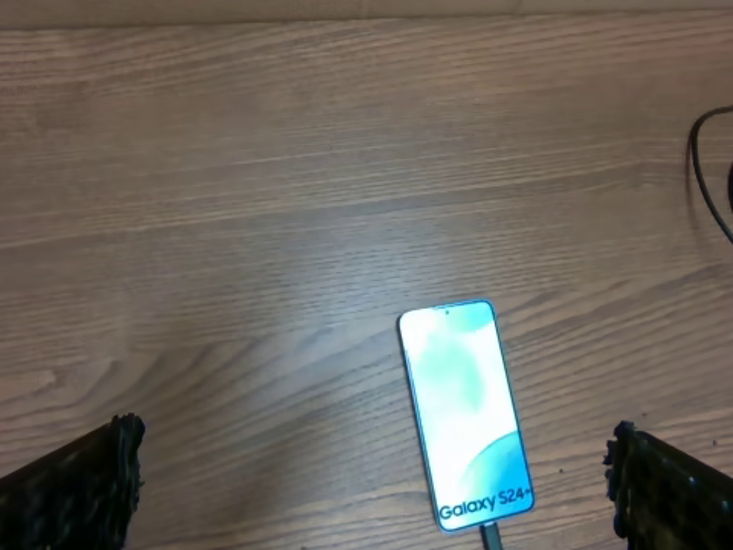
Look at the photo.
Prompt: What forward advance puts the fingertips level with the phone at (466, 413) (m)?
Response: 0.211

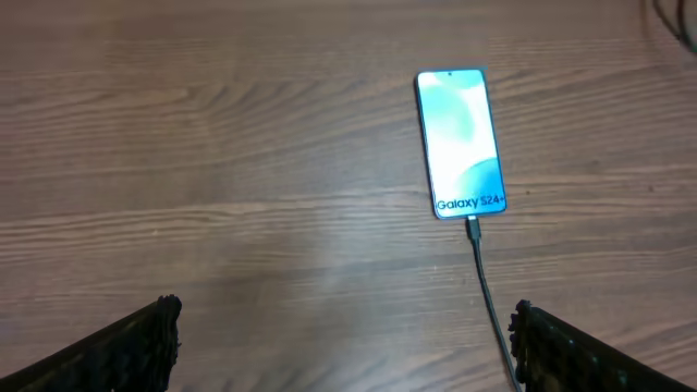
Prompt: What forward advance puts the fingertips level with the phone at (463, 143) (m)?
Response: 0.280

